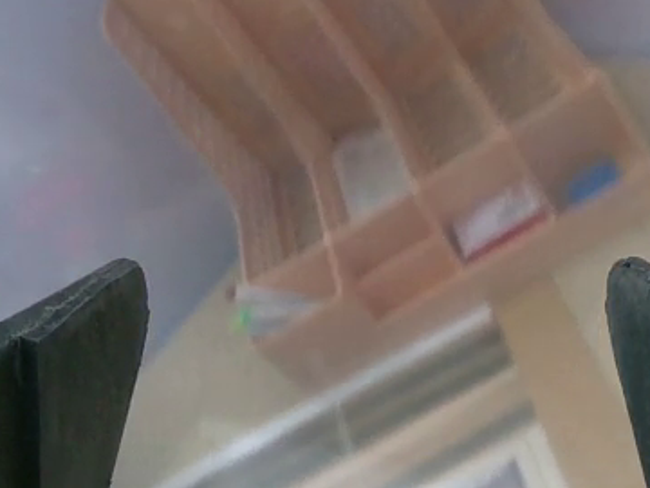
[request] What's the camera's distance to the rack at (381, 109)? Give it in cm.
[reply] 69.8 centimetres
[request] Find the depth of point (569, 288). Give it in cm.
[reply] 57.7 centimetres
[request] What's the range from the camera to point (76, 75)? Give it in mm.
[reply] 740 millimetres
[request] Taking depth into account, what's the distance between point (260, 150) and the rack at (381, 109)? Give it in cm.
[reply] 17.4 centimetres
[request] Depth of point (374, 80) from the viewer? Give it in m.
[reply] 0.791 metres
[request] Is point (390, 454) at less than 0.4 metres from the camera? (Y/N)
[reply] N
